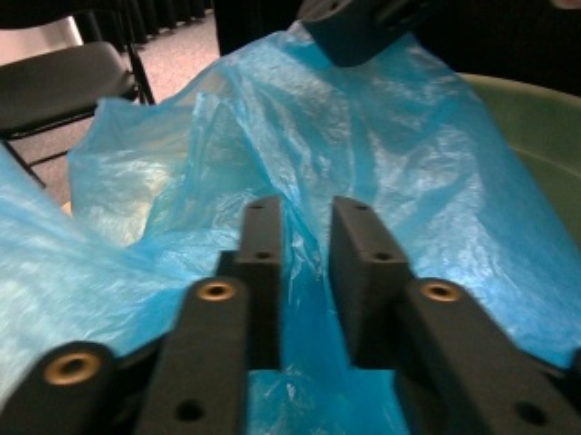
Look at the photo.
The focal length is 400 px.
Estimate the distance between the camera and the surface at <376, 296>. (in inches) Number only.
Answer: 3.0
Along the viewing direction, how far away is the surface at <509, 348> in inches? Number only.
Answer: 2.3
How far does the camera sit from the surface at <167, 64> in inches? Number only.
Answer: 80.8
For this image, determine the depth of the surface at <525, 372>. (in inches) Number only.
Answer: 2.1
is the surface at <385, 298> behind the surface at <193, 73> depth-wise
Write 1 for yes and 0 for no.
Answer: 0
